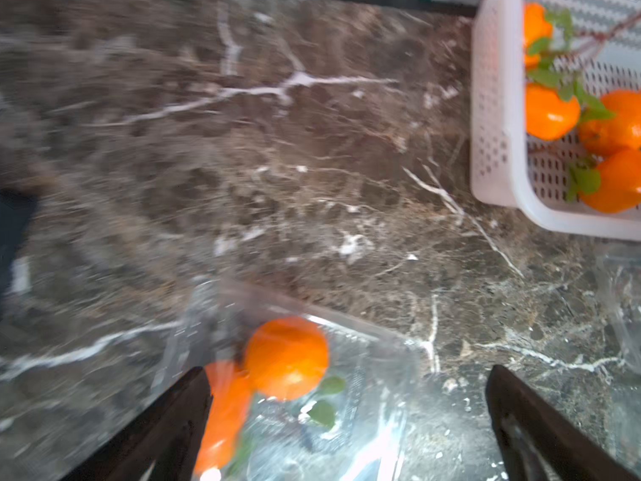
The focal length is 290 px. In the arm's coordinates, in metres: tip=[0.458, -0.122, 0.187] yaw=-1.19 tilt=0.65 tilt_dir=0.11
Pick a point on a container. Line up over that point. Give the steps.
Container: pixel (294, 450)
Where the gripper would land: (307, 307)
Error right in the picture ≈ -0.010 m
Error up in the picture ≈ -0.113 m
Picture right, in the arm's axes = (cos(yaw), sin(yaw)) = (cos(-1.19), sin(-1.19)) = (0.372, -0.928)
Picture up, in the arm's axes = (-sin(yaw), cos(yaw)) = (0.928, 0.372)
Move = error right × picture right + error up × picture up = -0.010 × (0.372, -0.928) + (-0.113) × (0.928, 0.372) = (-0.109, -0.033) m
Goal = tip + move = (0.458, -0.122) + (-0.109, -0.033) = (0.349, -0.155) m
Distance to move = √((-0.109)² + (-0.033)²) = 0.114 m
Lined up already (within 0.02 m)? 0.114 ≥ 0.02, so no
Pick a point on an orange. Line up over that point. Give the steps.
Orange: pixel (288, 349)
Where the gripper would land: (307, 307)
Error right in the picture ≈ -0.017 m
Error up in the picture ≈ -0.020 m
Picture right, in the arm's axes = (cos(yaw), sin(yaw)) = (cos(-1.19), sin(-1.19)) = (0.372, -0.928)
Picture up, in the arm's axes = (-sin(yaw), cos(yaw)) = (0.928, 0.372)
Move = error right × picture right + error up × picture up = -0.017 × (0.372, -0.928) + (-0.020) × (0.928, 0.372) = (-0.025, 0.008) m
Goal = tip + move = (0.458, -0.122) + (-0.025, 0.008) = (0.433, -0.114) m
Distance to move = √((-0.025)² + 0.008²) = 0.026 m
Lined up already (within 0.02 m)? 0.026 ≥ 0.02, so no
